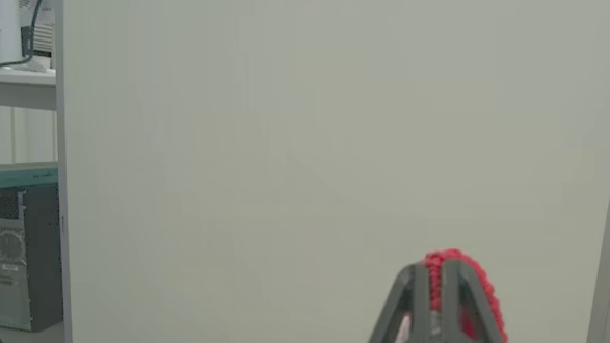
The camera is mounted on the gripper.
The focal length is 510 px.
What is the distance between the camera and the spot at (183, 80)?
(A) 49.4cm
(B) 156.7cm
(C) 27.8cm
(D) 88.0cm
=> (D) 88.0cm
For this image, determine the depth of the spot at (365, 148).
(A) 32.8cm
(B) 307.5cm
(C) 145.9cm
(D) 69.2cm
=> (D) 69.2cm
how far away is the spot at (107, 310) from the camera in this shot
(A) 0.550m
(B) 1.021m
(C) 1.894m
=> (B) 1.021m
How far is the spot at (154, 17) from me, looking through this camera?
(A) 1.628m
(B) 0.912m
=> (B) 0.912m
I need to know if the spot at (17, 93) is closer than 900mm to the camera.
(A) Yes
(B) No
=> (B) No
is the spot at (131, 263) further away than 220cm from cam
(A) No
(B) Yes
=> (A) No
